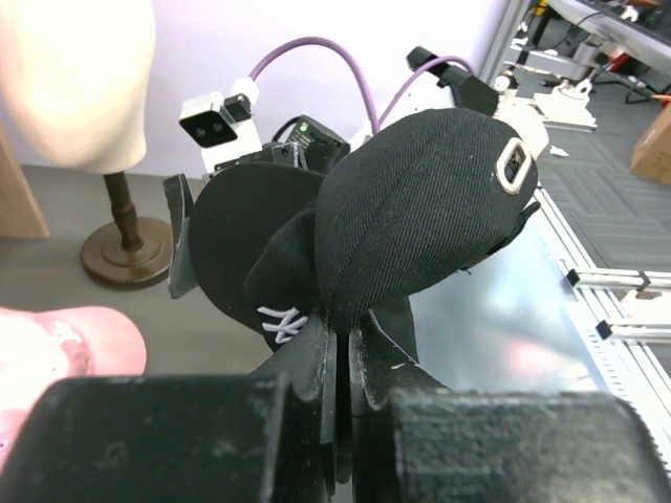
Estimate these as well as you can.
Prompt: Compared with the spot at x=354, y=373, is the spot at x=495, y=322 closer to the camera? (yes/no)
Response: No.

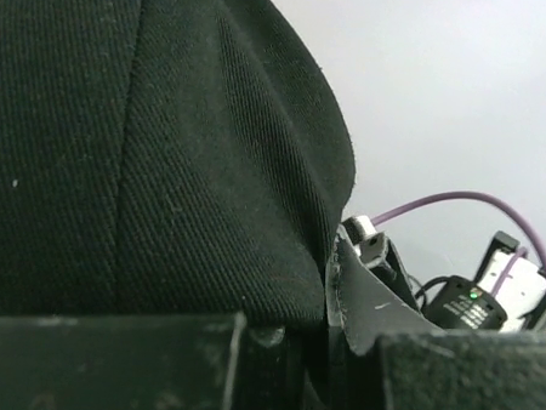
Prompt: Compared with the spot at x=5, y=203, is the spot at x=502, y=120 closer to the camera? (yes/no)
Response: No.

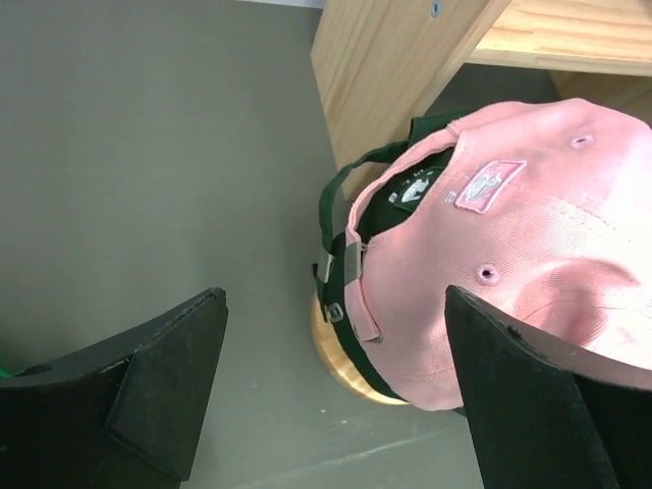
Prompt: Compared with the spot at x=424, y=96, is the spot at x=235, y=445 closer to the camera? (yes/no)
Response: No.

